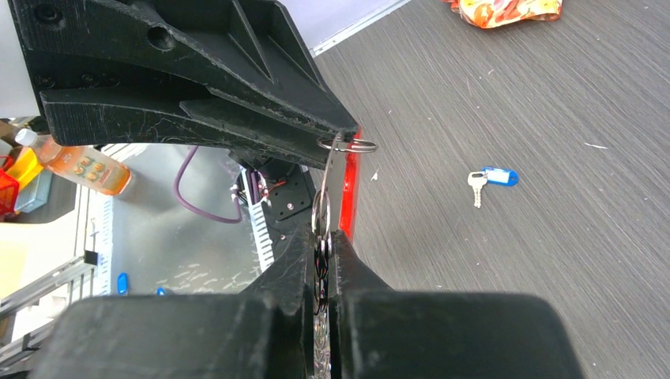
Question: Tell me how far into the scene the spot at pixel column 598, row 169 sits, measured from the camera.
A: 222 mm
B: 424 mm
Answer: B: 424 mm

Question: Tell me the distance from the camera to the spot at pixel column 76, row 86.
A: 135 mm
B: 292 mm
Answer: A: 135 mm

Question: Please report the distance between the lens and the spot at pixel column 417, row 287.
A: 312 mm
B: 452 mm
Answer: B: 452 mm

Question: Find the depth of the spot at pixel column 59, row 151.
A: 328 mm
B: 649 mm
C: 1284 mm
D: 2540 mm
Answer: B: 649 mm

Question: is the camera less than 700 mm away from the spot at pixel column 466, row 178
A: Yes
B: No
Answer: A: Yes

